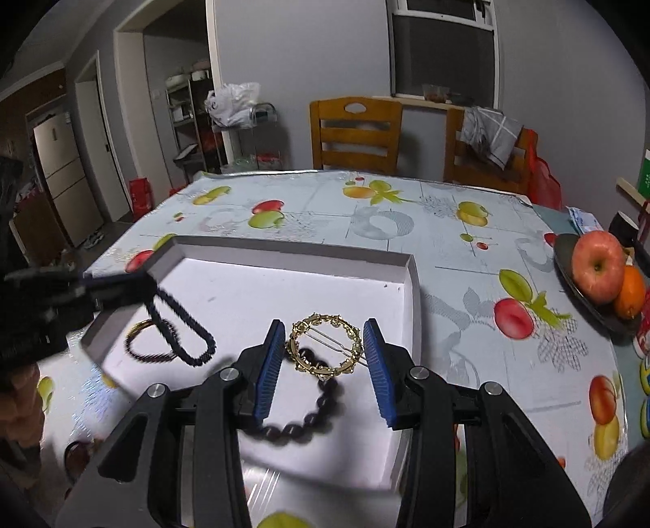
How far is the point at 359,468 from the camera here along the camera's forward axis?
0.119 metres

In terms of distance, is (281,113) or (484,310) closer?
(484,310)

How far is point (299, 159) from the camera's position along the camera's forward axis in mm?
1268

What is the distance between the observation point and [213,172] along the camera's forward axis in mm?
2197

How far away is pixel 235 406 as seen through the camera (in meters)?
0.067

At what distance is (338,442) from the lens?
5.30 inches

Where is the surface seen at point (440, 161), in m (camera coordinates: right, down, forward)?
(0.568, -0.501, 1.028)

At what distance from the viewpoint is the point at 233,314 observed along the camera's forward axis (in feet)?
0.745

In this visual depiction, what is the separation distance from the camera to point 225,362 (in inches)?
7.35

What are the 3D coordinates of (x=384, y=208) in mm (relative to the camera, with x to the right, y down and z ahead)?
(96, -88, 371)

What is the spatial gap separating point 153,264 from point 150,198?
2156mm

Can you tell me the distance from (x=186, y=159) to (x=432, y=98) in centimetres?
221.0

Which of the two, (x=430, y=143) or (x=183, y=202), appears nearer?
(x=183, y=202)

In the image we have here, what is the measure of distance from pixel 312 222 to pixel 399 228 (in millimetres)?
122

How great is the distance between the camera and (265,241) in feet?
0.839

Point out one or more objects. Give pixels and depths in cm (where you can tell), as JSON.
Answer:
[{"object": "box", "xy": [412, 284], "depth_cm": 19.9}, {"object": "dark round-bead bracelet", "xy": [308, 406]}, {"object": "gold ring-shaped hair clip", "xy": [325, 345]}, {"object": "orange", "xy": [630, 294]}]

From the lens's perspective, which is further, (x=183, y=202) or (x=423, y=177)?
(x=423, y=177)

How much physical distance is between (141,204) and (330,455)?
7.947 ft
